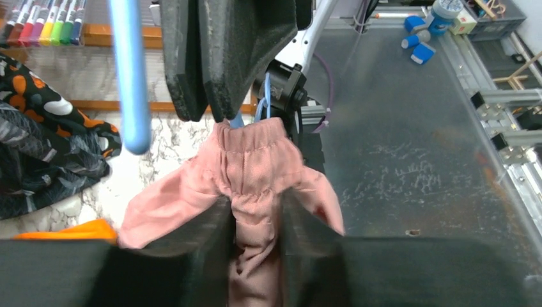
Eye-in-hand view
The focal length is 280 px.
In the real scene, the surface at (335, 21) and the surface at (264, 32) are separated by 692 millimetres, point to point.
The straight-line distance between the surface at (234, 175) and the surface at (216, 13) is 73 millimetres.
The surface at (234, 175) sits 124 millimetres from the camera.
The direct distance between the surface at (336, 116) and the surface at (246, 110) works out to 190 millimetres.
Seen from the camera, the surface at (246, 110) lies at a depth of 542 millimetres.
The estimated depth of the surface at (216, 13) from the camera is 65 millimetres.
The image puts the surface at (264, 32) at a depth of 118 millimetres.
